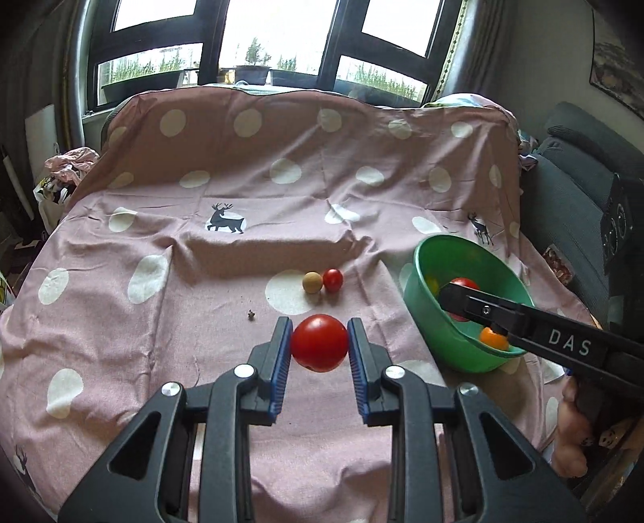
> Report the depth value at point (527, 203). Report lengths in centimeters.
58cm.
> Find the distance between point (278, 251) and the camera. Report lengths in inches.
13in.
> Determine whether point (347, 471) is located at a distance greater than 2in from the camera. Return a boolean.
True
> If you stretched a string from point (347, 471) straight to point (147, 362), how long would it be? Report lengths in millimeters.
188mm.
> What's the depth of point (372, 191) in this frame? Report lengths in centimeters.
52cm.
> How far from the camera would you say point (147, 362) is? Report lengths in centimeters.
16cm.
